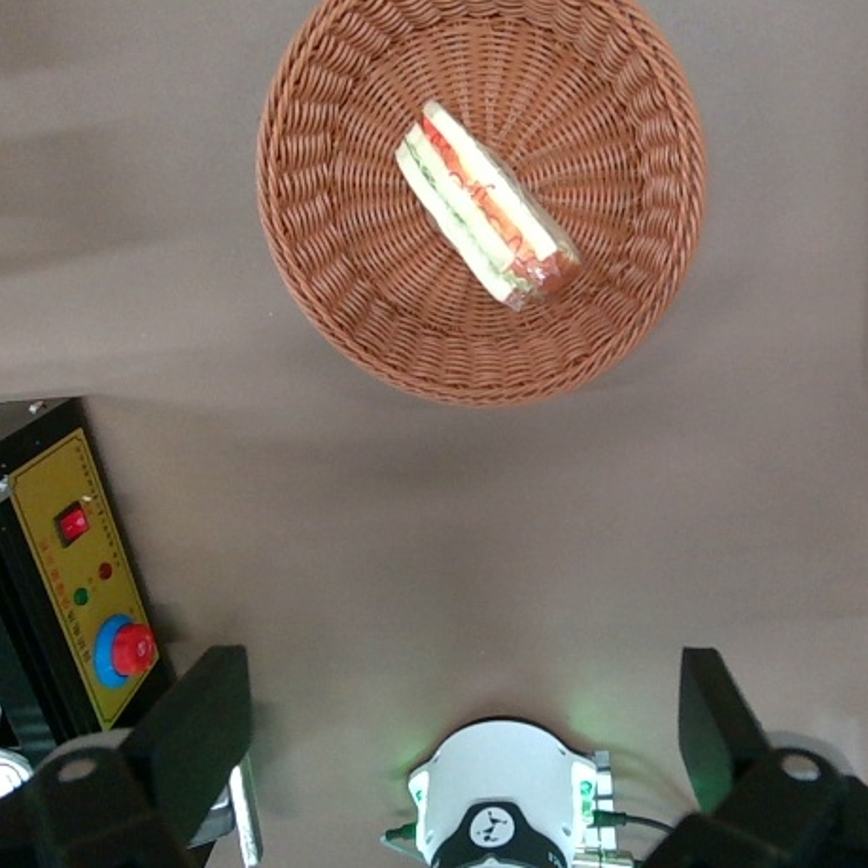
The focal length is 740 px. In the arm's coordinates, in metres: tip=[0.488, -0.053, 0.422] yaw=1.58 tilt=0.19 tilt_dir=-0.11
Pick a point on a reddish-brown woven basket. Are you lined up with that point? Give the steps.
Reddish-brown woven basket: at (352, 282)
Spot straight below the gripper: (518, 300)
Error right in the image ≈ -0.120 m
Error up in the image ≈ 0.018 m
Image right, in the arm's axes = (cos(yaw), sin(yaw)) = (cos(1.58), sin(1.58)) = (-0.009, 1.000)
Image up, in the arm's axes = (-sin(yaw), cos(yaw)) = (-1.000, -0.009)
Move = error right · image right + error up · image up = -0.120 · (-0.009, 1.000) + 0.018 · (-1.000, -0.009) = (-0.017, -0.120) m
Target = tip + move = (0.488, -0.053) + (-0.017, -0.120) = (0.471, -0.173) m
Distance to move = √((-0.017)² + (-0.120)²) = 0.121 m
Lined up (within 0.02 m)? 0.121 ≥ 0.02, so no
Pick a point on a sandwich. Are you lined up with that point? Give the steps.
Sandwich: at (485, 208)
Spot straight below the gripper: (518, 300)
Error right in the image ≈ -0.016 m
Error up in the image ≈ 0.075 m
Image right, in the arm's axes = (cos(yaw), sin(yaw)) = (cos(1.58), sin(1.58)) = (-0.009, 1.000)
Image up, in the arm's axes = (-sin(yaw), cos(yaw)) = (-1.000, -0.009)
Move = error right · image right + error up · image up = -0.016 · (-0.009, 1.000) + 0.075 · (-1.000, -0.009) = (-0.075, -0.017) m
Target = tip + move = (0.488, -0.053) + (-0.075, -0.017) = (0.413, -0.070) m
Distance to move = √((-0.075)² + (-0.017)²) = 0.077 m
Lined up (within 0.02 m)? 0.077 ≥ 0.02, so no
